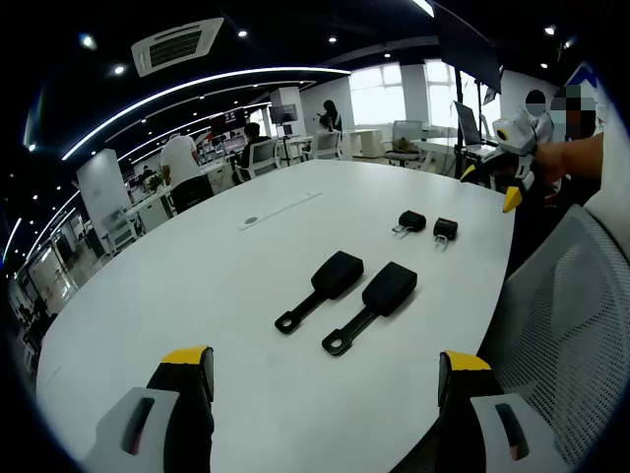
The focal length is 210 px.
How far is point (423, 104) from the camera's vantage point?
3092 millimetres

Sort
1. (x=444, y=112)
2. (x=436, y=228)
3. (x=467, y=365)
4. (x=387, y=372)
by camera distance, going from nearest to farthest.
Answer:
(x=467, y=365) < (x=387, y=372) < (x=436, y=228) < (x=444, y=112)

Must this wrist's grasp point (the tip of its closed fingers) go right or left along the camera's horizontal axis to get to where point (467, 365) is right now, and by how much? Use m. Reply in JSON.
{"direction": "right", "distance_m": 0.065}

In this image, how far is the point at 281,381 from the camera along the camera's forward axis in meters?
0.197

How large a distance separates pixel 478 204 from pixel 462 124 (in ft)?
1.550

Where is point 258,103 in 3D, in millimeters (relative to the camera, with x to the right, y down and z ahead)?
(-2060, -4622, 5101)

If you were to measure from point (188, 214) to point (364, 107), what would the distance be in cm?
497.8

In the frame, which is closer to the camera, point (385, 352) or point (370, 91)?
point (385, 352)

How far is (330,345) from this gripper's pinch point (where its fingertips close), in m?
0.123

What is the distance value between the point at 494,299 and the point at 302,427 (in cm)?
30.4

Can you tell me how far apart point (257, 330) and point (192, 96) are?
593.1 centimetres

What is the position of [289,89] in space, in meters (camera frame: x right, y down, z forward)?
(-0.994, -4.729, 4.663)

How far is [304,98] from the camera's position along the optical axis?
5.253 m

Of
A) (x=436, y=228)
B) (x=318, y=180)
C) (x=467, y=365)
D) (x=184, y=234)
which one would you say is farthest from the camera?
(x=318, y=180)

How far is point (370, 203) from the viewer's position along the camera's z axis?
0.554m

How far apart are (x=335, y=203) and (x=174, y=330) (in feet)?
1.672

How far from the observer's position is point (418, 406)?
0.486 feet

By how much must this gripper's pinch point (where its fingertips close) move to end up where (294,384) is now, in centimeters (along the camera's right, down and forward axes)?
(-3.5, 8.8, 7.7)

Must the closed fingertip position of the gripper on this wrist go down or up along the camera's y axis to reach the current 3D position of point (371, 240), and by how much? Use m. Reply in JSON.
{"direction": "up", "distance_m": 0.078}

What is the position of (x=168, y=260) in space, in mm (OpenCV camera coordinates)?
(-442, 28, 471)

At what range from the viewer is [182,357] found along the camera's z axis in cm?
7.4

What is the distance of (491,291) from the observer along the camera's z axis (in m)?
0.239

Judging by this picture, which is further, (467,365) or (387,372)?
(387,372)

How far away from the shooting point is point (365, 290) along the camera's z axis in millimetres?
271

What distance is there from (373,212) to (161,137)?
7.104 meters

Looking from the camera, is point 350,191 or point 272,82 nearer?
point 350,191

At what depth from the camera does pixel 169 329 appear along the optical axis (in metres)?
0.266
